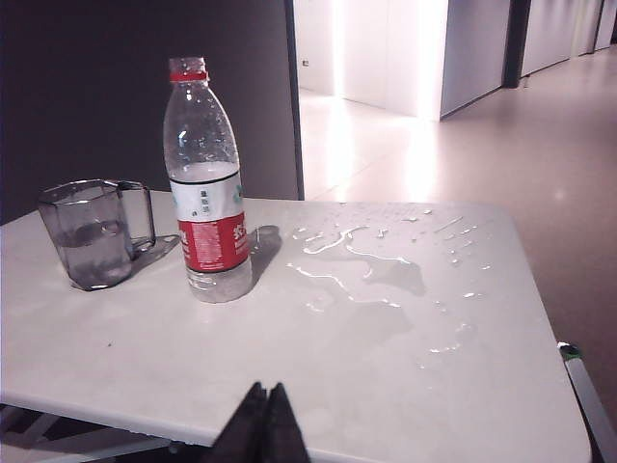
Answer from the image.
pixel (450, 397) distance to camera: 0.318m.
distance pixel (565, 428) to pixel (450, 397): 0.073m.
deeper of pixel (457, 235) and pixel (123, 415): Pixel (457, 235).
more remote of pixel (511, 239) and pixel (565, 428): Pixel (511, 239).
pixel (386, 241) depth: 0.559m.
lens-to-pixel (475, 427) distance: 0.294m.
